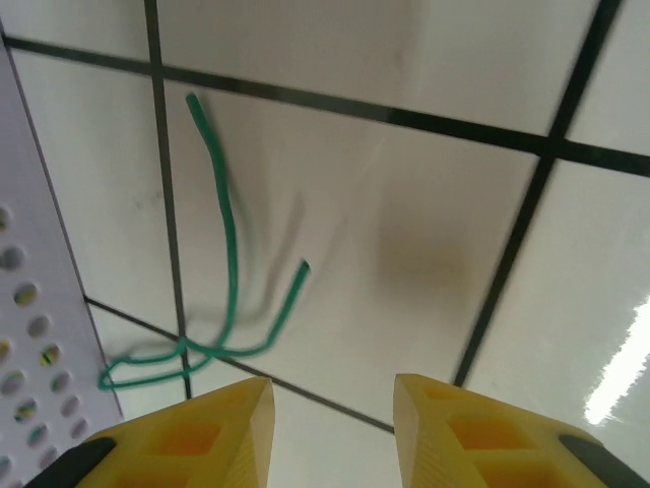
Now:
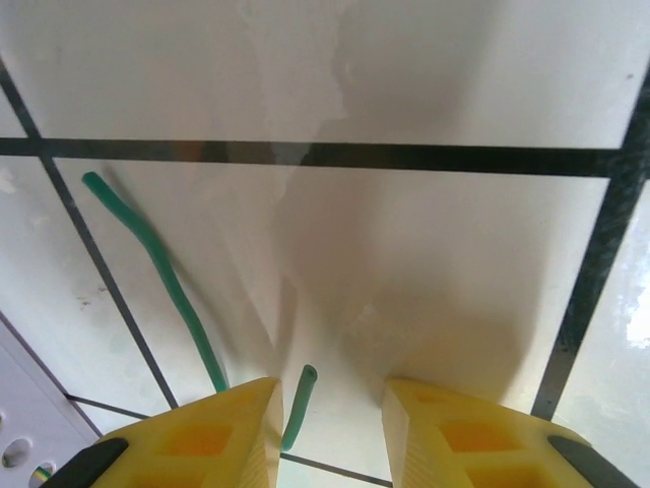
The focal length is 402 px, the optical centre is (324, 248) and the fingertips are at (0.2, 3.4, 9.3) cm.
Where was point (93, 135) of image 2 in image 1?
[201, 68]
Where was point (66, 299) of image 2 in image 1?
[125, 203]
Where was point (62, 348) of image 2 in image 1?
[100, 249]
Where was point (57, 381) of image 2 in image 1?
[81, 283]
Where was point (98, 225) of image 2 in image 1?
[176, 139]
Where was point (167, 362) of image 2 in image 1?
[188, 264]
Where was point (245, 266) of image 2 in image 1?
[279, 184]
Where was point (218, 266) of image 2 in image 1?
[260, 183]
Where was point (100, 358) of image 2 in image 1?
[130, 261]
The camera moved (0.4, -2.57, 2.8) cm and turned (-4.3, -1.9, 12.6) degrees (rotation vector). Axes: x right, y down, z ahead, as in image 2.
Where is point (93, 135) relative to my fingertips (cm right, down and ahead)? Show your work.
Same point in image 1: (201, 68)
Lens distortion: small
With the camera's turn undone = (201, 68) rotated by (4.3, 1.9, -12.6) degrees = (171, 64)
Disparity in x = 171 − 93 = 78 px
Pixels from centre = 171 − 324 = -153 px
Depth = (focal length × move right − pixels from centre × move ahead) / disparity = (402 × 0.4 − (-153) × 2.8) / 78 = (160.8 − (-428.4)) / 78 = 589.2 / 78 = 7.6 cm
Right of the camera = (x − centre x) × depth / focal length = (93 − 324) × 7.6 / 402 = -4.4 cm
Down from the camera = (y − centre y) × depth / focal length = (135 − 248) × 7.6 / 402 = -2.1 cm
From the fingertips = (right, down, depth) − fingertips = (-4.4, -2.1, 7.6) − (0.2, 3.4, 9.3) = (-4.6, -5.5, -1.7) cm
Between the fingers? no
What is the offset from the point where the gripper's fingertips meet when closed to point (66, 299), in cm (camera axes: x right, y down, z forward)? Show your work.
Same point in image 1: (125, 203)
Lens distortion: small
With the camera's turn undone = (125, 203) rotated by (4.3, 1.9, -12.6) degrees = (132, 216)
Disparity in y = 216 − 299 = -83 px
Pixels from centre = 216 − 248 = -32 px
Depth = (focal length × move down − pixels from centre × move ahead) / disparity = (402 × (-2.57) − (-32) × 2.8) / (-83) = (-1033.14 − (-89.6)) / (-83) = -943.54 / (-83) = 11.4 cm
Right of the camera = (x − centre x) × depth / focal length = (66 − 324) × 11.4 / 402 = -7.3 cm
Down from the camera = (y − centre y) × depth / focal length = (299 − 248) × 11.4 / 402 = 1.4 cm
From the fingertips = (right, down, depth) − fingertips = (-7.3, 1.4, 11.4) − (0.2, 3.4, 9.3) = (-7.5, -2.0, 2.1) cm
Between the fingers? no
